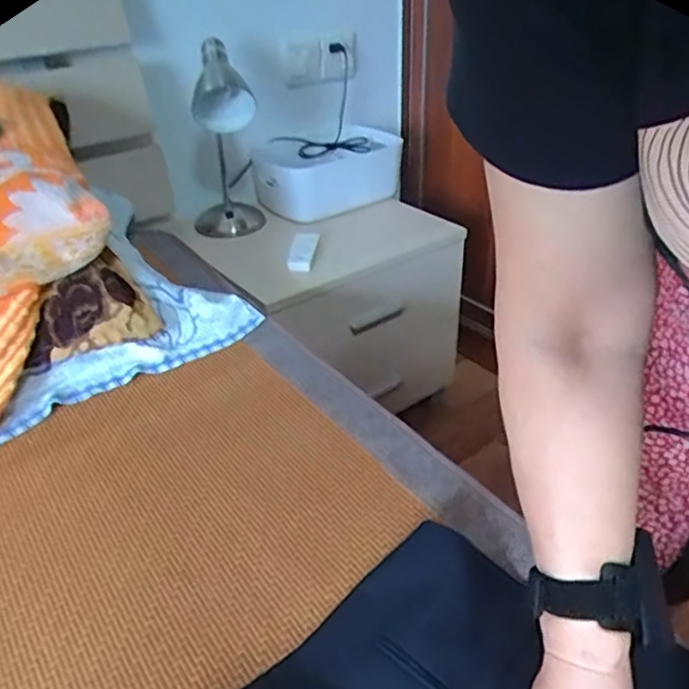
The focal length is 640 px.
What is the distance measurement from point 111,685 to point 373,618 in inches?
7.86

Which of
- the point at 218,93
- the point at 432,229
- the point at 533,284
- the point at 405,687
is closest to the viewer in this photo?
the point at 533,284

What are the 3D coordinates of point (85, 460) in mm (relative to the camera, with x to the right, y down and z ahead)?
(-269, 121, 663)

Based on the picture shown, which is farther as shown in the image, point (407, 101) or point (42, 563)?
point (407, 101)

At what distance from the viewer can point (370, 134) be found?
4.595 ft

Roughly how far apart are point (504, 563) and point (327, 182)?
0.90 m

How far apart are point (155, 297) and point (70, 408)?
0.17 m

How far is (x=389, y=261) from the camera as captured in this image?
45.26 inches

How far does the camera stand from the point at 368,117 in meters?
1.40

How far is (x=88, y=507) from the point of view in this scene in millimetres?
612

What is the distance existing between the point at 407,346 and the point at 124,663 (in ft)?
2.74

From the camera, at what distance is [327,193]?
4.107 feet

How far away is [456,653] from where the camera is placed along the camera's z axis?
1.523 ft

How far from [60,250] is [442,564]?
0.53 m

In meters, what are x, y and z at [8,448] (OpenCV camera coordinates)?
(-0.356, 0.109, 0.674)

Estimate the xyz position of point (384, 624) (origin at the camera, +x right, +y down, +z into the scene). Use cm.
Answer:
(3.0, 20.9, 47.4)

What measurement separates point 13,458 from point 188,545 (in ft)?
0.77

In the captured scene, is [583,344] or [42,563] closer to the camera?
[583,344]

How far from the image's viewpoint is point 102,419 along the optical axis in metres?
0.72

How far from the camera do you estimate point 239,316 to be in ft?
2.79

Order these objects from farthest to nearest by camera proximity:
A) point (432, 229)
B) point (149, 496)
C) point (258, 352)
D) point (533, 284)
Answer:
point (432, 229) → point (258, 352) → point (149, 496) → point (533, 284)

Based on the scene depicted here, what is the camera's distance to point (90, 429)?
0.70 metres

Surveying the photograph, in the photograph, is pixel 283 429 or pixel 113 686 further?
pixel 283 429
